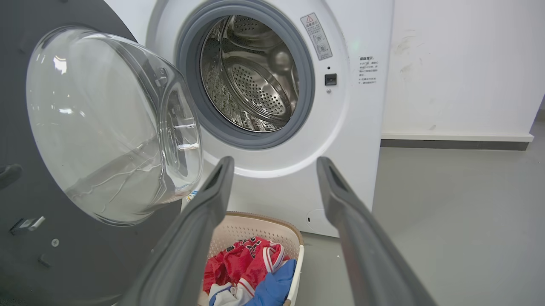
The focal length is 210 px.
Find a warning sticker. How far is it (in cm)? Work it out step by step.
Pixel: (316, 36)
Edges: (307, 15), (327, 58)
Span in the image = √((327 - 307)² + (58 - 15)²) = 47 px
Actual span ≈ 8.1 cm
Distance from the camera = focal length · actual span / span in the image = 210 · 8.1 / 47 = 36.2 cm
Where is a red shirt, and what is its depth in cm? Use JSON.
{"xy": [247, 259], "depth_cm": 52.5}
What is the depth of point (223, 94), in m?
0.868
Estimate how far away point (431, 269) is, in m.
0.527
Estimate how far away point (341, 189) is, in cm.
8.7
